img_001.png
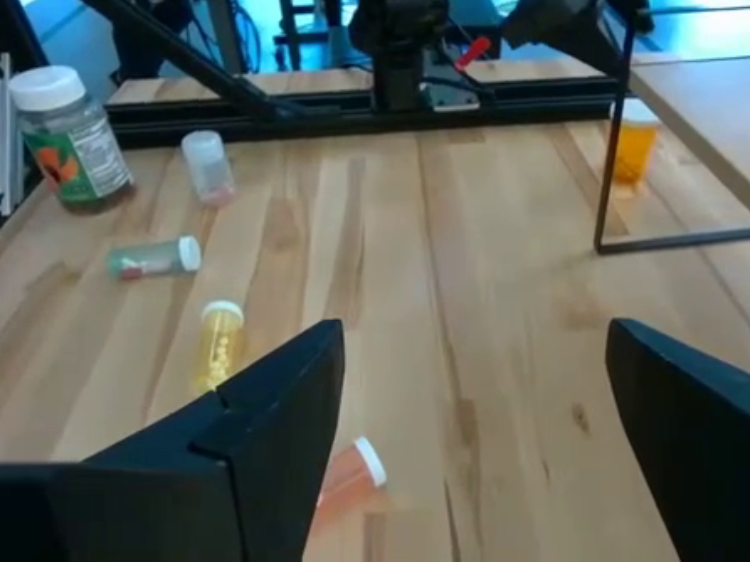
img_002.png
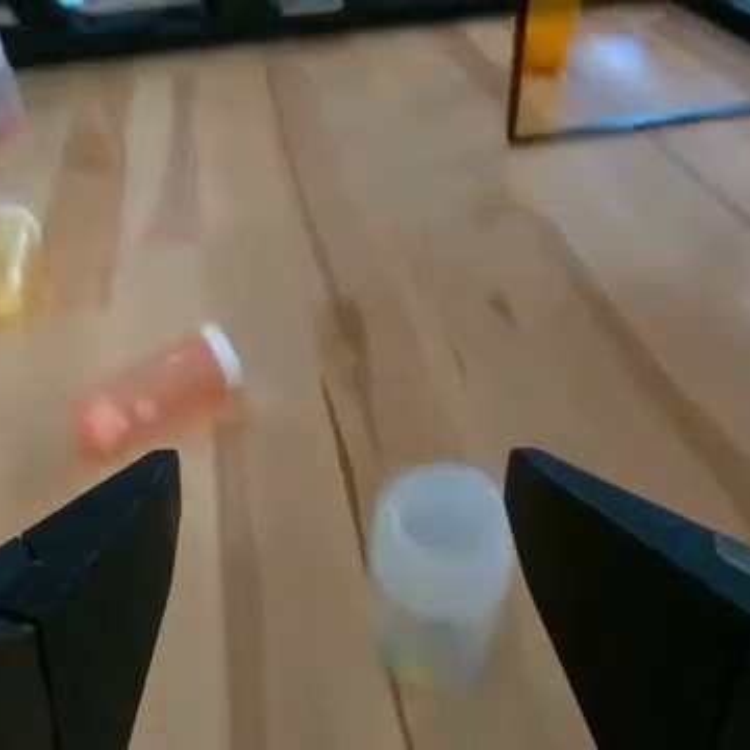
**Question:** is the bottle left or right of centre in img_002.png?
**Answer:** left

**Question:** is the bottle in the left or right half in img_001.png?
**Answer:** left

